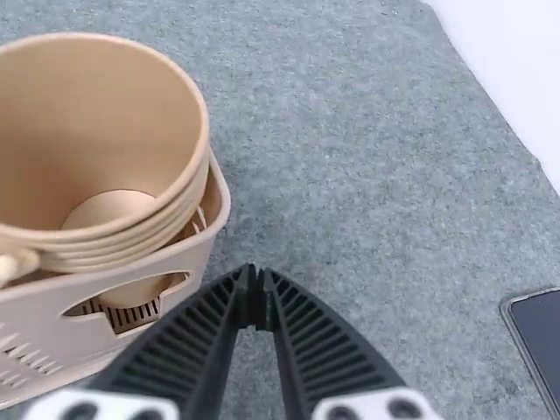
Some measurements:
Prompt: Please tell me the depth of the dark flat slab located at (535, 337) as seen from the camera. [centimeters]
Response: roughly 32.7 centimeters

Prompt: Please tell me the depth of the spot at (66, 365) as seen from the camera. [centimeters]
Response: roughly 20.7 centimeters

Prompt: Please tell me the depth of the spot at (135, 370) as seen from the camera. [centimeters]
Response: roughly 8.5 centimeters

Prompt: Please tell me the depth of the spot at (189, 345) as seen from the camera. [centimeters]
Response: roughly 9.6 centimeters

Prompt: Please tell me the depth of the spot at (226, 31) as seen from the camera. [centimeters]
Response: roughly 42.2 centimeters

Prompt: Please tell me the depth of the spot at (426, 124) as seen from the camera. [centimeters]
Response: roughly 42.2 centimeters

